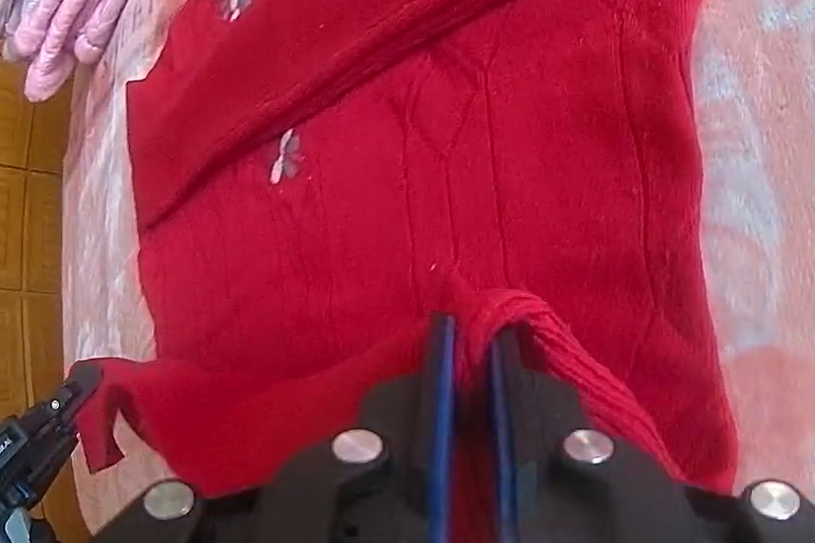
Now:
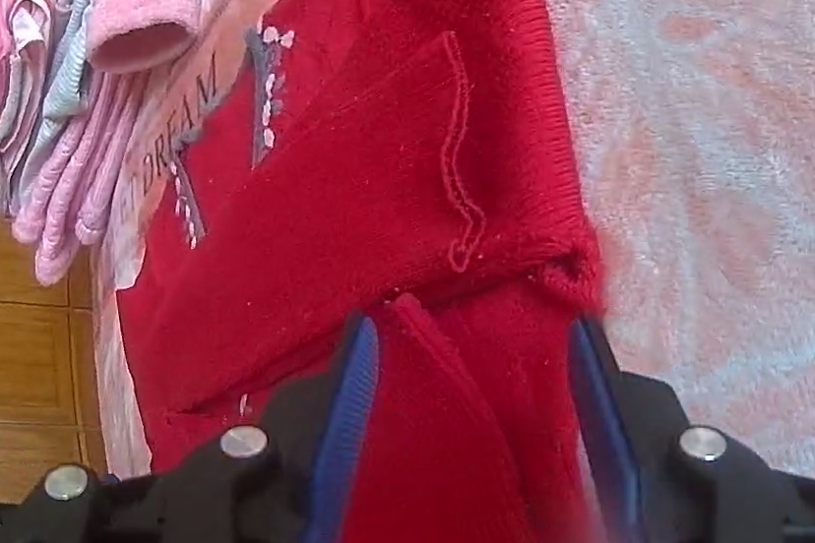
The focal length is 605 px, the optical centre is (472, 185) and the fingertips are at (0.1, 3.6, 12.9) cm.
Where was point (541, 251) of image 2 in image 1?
out of view
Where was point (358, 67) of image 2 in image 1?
out of view
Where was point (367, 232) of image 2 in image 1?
out of view
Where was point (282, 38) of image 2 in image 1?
out of view
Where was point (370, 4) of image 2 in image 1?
out of view
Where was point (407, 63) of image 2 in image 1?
out of view
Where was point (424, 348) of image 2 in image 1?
[531, 18]
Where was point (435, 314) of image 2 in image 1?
out of view
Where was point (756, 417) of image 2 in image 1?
out of view
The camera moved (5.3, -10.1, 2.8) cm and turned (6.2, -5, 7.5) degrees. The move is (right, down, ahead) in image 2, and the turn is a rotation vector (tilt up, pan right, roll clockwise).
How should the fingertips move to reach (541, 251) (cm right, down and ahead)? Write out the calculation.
Same point in image 1: out of view, so can't triangulate
Estimated depth ≈ 16.3 cm
Right of the camera = (x - centre x) * depth / focal length = (541 - 472) * 16.3 / 605 = 1.9 cm
Down from the camera = (y - centre y) * depth / focal length = (251 - 185) * 16.3 / 605 = 1.8 cm
From the fingertips = (right, down, depth) - fingertips = (1.9, 1.8, 16.3) - (0.1, 3.6, 12.9) = (1.8, -1.8, 3.4) cm
Between the fingers? no
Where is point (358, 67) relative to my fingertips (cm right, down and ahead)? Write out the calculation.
Same point in image 1: out of view, so can't triangulate
Estimated depth ≈ 24.5 cm
Right of the camera = (x - centre x) * depth / focal length = (358 - 472) * 24.5 / 605 = -4.6 cm
Down from the camera = (y - centre y) * depth / focal length = (67 - 185) * 24.5 / 605 = -4.8 cm
From the fingertips = (right, down, depth) - fingertips = (-4.6, -4.8, 24.5) - (0.1, 3.6, 12.9) = (-4.7, -8.4, 11.6) cm
Between the fingers? no
